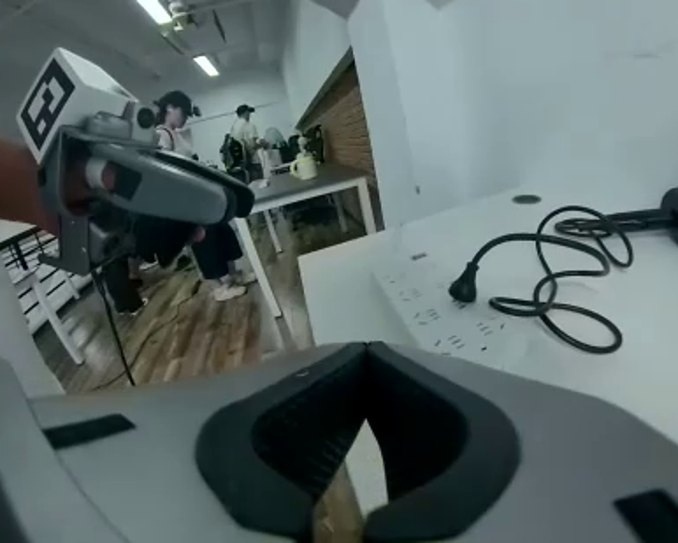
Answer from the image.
Camera distance of the surface at (348, 152)?
=> The range from the camera to the surface at (348, 152) is 94.2 inches.
At what distance from the camera does the surface at (399, 108) appear?
=> The distance from the camera to the surface at (399, 108) is 29.3 inches.
How far is the surface at (501, 248) from where the picture was taken?
=> From where the picture was taken, the surface at (501, 248) is about 14.8 inches away.
The surface at (489, 253) is how far from the camera?
=> The surface at (489, 253) is at a depth of 14.8 inches.
Which sits closer to the camera, the surface at (304, 361) or the surface at (339, 94), in this frame?
=> Depth-wise, of the surface at (304, 361) and the surface at (339, 94), the nearer is the surface at (304, 361).
Guess how far the surface at (550, 178) is from the lens.
=> By my estimate, the surface at (550, 178) is 19.4 inches from the camera.
